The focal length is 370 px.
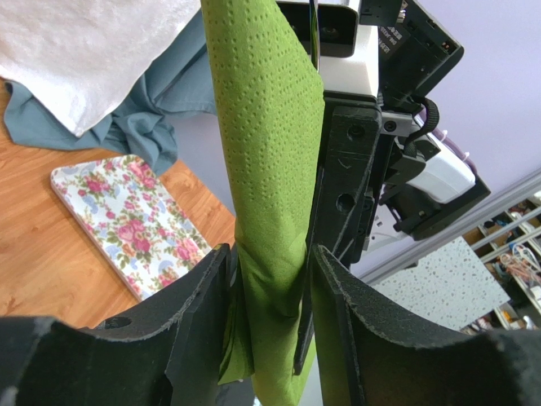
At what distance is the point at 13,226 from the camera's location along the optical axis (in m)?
0.459

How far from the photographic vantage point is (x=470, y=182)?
45.7 cm

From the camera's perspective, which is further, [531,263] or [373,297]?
[531,263]

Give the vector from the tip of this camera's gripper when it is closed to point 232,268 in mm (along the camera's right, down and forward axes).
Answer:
(-14, 3, -15)

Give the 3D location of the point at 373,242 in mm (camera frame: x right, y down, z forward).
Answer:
(158, 61, 557)

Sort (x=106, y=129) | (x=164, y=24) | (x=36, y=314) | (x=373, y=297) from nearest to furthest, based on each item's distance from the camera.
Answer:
(x=373, y=297) → (x=36, y=314) → (x=164, y=24) → (x=106, y=129)

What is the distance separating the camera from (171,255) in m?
0.643

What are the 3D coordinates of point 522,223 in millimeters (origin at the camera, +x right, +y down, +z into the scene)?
(3058, 250, 4381)

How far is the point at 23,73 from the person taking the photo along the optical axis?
0.580 meters

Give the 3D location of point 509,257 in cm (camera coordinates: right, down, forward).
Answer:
(290.4, 66.1, 438.5)

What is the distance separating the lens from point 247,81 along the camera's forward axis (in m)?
0.093

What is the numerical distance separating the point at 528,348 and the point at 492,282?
2.879 m

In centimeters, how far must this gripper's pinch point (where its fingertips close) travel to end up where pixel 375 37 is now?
11.5

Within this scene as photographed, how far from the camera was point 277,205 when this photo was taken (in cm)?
11.4

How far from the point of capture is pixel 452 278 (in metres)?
2.440

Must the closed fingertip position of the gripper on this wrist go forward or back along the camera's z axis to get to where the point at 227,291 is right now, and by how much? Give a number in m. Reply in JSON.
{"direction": "back", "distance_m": 0.024}

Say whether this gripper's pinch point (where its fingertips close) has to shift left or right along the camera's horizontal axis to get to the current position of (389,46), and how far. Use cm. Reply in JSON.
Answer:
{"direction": "right", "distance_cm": 7.1}

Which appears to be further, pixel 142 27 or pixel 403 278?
pixel 403 278

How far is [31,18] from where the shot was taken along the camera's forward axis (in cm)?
53.7

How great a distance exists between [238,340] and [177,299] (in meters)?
0.060

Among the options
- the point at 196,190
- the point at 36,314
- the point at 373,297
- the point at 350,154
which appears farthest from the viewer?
the point at 196,190

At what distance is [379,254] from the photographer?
917 mm

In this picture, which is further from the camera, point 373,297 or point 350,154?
point 350,154

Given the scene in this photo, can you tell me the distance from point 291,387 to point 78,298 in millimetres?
404

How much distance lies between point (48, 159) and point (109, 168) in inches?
4.09

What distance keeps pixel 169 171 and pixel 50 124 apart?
253 mm

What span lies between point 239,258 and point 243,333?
3.3cm
